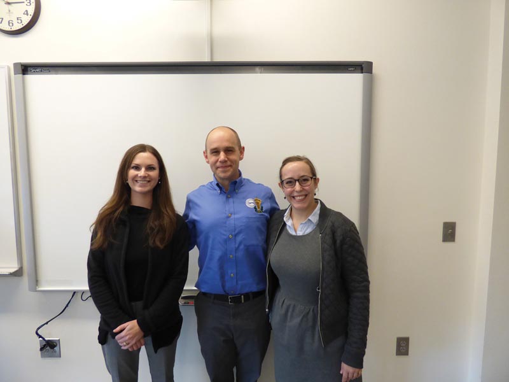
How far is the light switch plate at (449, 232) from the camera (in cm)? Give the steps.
Endpoints: (449, 221), (448, 242)
Actual size ≈ 13.0 cm
Apparent size = √((449 - 448)² + (242 - 221)²) = 21 px
Focal length ≈ 270 px
Depth = focal length × actual size / apparent size = 270 × 13.0 / 21 = 167.1 cm
